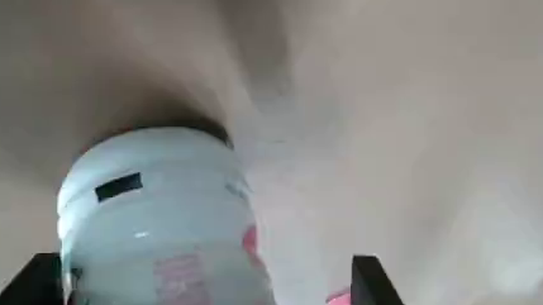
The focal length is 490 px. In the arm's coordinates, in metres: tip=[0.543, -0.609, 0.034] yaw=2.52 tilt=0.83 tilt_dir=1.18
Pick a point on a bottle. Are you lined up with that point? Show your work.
Bottle: pixel (166, 273)
Where the gripper would land, going straight down: (189, 160)
Gap right in the picture ~ -0.012 m
Gap up in the picture ~ 0.027 m, after correcting for the viewing angle (in raw pixels, the point is below the landing spot)
Picture right, in the arm's axes = (cos(yaw), sin(yaw)) = (cos(2.52), sin(2.52)) = (-0.813, 0.582)
Picture up, in the arm's axes = (-sin(yaw), cos(yaw)) = (-0.582, -0.813)
Move = gap right * picture right + gap up * picture up = -0.012 * (-0.813, 0.582) + 0.027 * (-0.582, -0.813) = (-0.006, -0.029) m
New position = tip + move = (0.543, -0.609) + (-0.006, -0.029) = (0.537, -0.638) m
Length of the move = sqrt((-0.006)**2 + (-0.029)**2) = 0.030 m
Lined up (within 0.02 m)? 0.030 >= 0.02, so no
